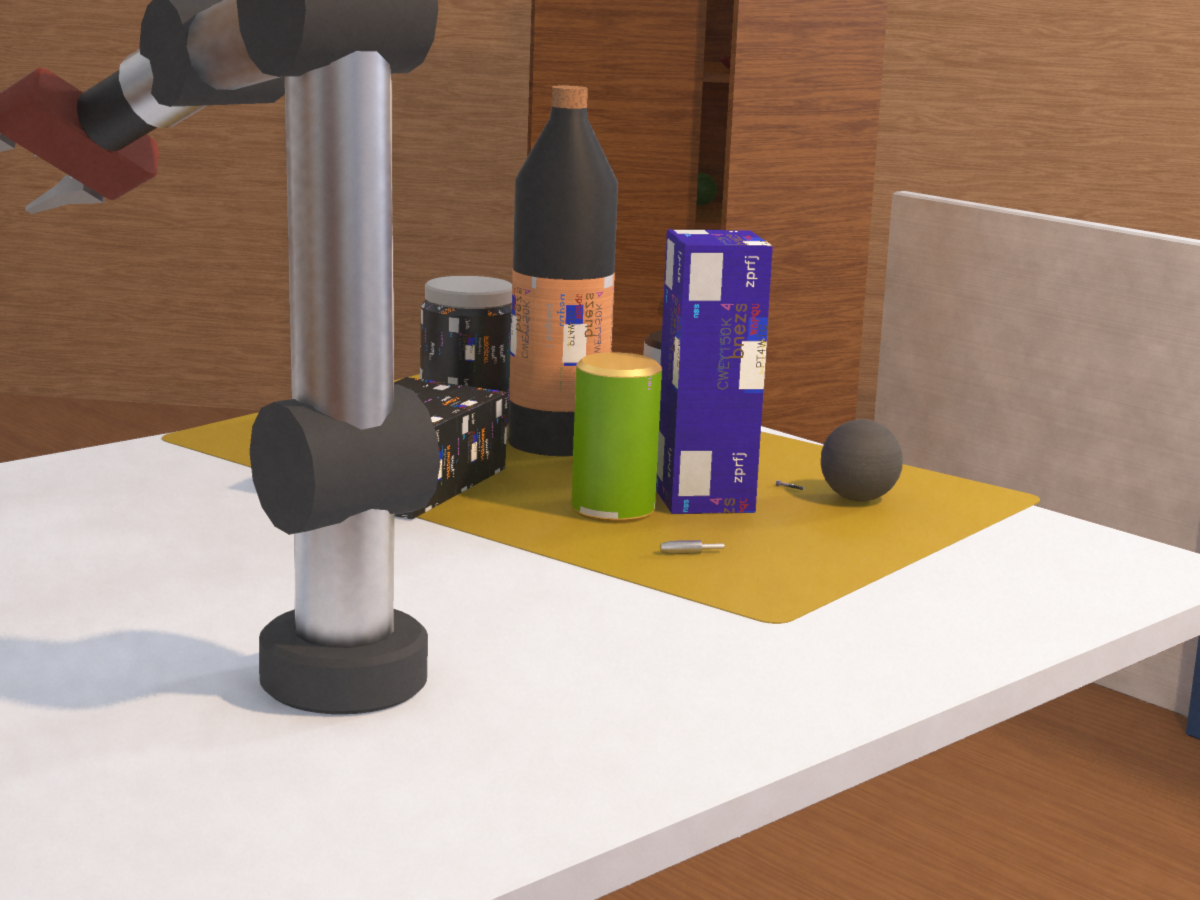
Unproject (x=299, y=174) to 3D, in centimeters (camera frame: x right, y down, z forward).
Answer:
(-16.8, -15.4, 107.6)

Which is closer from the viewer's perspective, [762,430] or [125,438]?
[762,430]

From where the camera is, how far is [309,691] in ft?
3.698

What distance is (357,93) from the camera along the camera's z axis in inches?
41.73

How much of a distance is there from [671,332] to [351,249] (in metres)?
0.477

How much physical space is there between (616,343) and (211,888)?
2.280m

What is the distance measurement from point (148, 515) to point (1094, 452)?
2.016 metres

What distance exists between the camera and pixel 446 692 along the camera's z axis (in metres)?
1.170

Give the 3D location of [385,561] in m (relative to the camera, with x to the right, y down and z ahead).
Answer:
(-0.127, 0.066, 1.142)

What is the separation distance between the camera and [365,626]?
1.141 metres

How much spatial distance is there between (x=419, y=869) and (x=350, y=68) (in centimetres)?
43.1

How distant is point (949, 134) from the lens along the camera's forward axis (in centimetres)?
432.6

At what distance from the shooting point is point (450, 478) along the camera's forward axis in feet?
5.030

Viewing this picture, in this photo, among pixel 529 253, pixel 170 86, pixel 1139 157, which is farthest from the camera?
pixel 1139 157

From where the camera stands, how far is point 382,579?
114.3 cm

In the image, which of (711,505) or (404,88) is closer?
(711,505)

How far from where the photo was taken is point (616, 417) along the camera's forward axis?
1.470 meters
